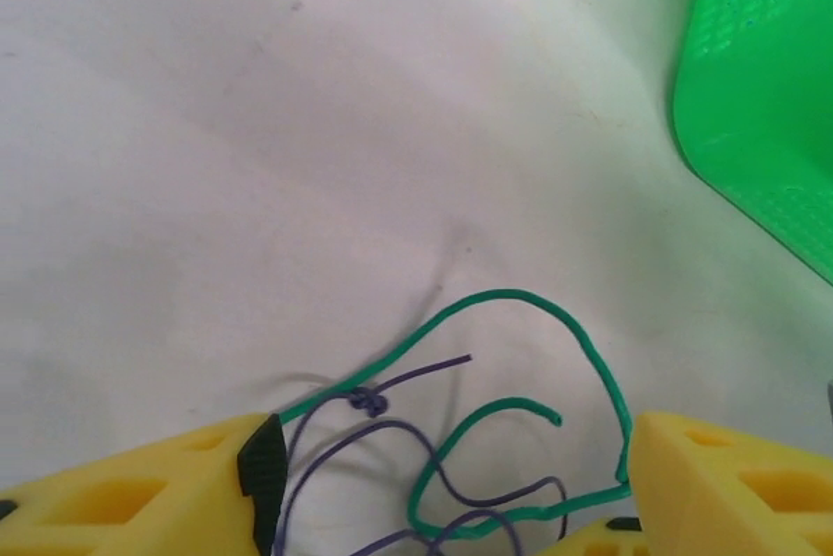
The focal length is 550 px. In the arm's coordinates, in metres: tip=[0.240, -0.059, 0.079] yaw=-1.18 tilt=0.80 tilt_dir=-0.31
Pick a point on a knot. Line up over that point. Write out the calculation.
Knot: at (367, 400)
Spot straight below the gripper: (324, 392)
Error right in the picture ≈ 0.012 m
Error up in the picture ≈ -0.003 m
Picture right, in the arm's axes = (cos(yaw), sin(yaw)) = (cos(-1.18), sin(-1.18)) = (0.381, -0.925)
Picture up, in the arm's axes = (-sin(yaw), cos(yaw)) = (0.925, 0.381)
Move = error right × picture right + error up × picture up = 0.012 × (0.381, -0.925) + (-0.003) × (0.925, 0.381) = (0.002, -0.012) m
Target = tip + move = (0.240, -0.059) + (0.002, -0.012) = (0.242, -0.071) m
Length of the move = √(0.002² + (-0.012)²) = 0.012 m
Lined up to begin with (within 0.02 m)? 0.012 < 0.02, so yes
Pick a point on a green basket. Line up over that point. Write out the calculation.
Green basket: at (783, 99)
Spot straight below the gripper: (324, 392)
Error right in the picture ≈ 0.134 m
Error up in the picture ≈ 0.090 m
Picture right, in the arm's axes = (cos(yaw), sin(yaw)) = (cos(-1.18), sin(-1.18)) = (0.381, -0.925)
Picture up, in the arm's axes = (-sin(yaw), cos(yaw)) = (0.925, 0.381)
Move = error right × picture right + error up × picture up = 0.134 × (0.381, -0.925) + 0.090 × (0.925, 0.381) = (0.134, -0.090) m
Target = tip + move = (0.240, -0.059) + (0.134, -0.090) = (0.374, -0.149) m
Length of the move = √(0.134² + (-0.090)²) = 0.161 m
Lined up to begin with (within 0.02 m)? 0.161 ≥ 0.02, so no
